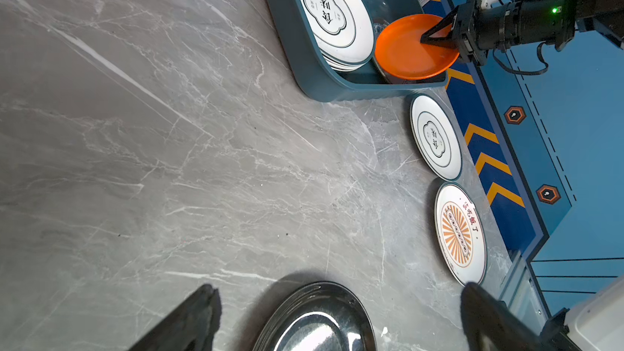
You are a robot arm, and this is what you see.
> how far left-right is the black plate seen at 315,345 relative to the hand
Use cm. A rough figure will do.
left 2
> In the image from the wrist camera, what shift lines the gripper up on the orange plate seen at 413,60 in cm? A rough figure will do.
right 14, then up 3
> Given the gripper's current pointing direction, how far ahead of the fingertips is the orange plate seen at 413,60 in cm? A rough figure will do.
41
> What is the remaining forward travel for the fingers to reach the black plate seen at 315,345 in cm? A rough figure will do.
8
